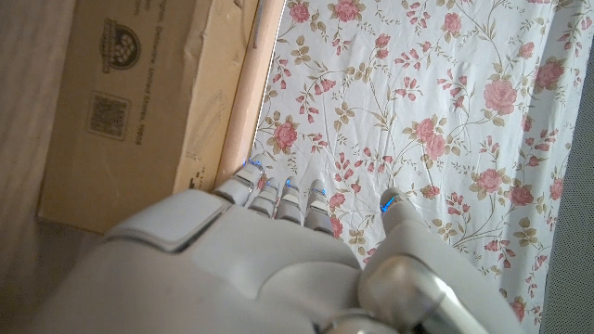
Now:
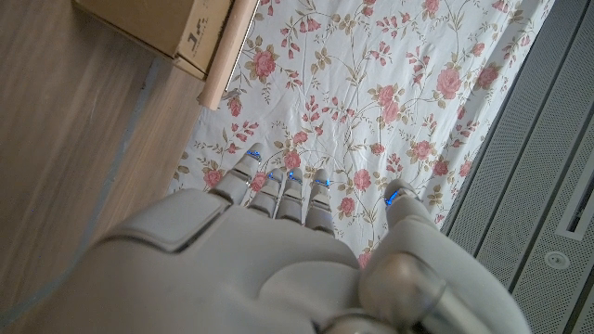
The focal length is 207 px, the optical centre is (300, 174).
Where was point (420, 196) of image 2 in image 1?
[504, 236]
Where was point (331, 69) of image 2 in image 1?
[356, 120]
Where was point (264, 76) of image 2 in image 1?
[287, 147]
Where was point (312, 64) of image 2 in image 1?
[334, 121]
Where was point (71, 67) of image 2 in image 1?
[53, 277]
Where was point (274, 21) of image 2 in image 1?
[288, 93]
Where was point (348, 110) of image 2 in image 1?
[385, 158]
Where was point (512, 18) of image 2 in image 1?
[558, 4]
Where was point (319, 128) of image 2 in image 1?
[356, 185]
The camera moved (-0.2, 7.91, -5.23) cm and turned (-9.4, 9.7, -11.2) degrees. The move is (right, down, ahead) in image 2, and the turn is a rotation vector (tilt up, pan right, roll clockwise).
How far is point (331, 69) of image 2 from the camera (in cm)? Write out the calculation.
Same point in image 1: (356, 120)
Lens distortion: small, but non-square pixels can throw off triangulation
Estimated depth ≈ 57.7 cm
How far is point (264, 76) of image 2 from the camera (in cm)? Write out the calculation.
Same point in image 1: (287, 147)
Lens distortion: small, but non-square pixels can throw off triangulation
Estimated depth ≈ 54.3 cm
